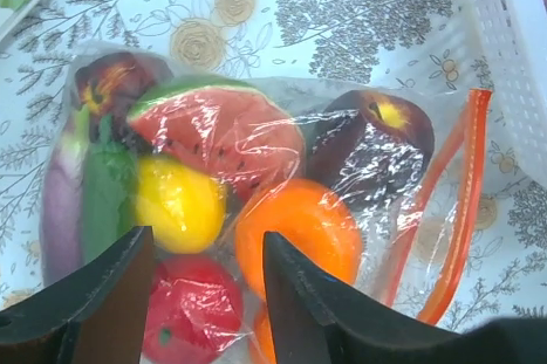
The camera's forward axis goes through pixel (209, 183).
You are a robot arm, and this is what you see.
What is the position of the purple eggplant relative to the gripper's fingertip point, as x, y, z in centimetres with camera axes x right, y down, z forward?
(-8.5, -1.5, 11.9)
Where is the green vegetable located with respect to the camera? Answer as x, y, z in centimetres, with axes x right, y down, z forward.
(-5.6, -0.4, 26.2)
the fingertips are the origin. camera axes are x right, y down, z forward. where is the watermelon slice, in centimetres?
(0.4, -5.2, 11.1)
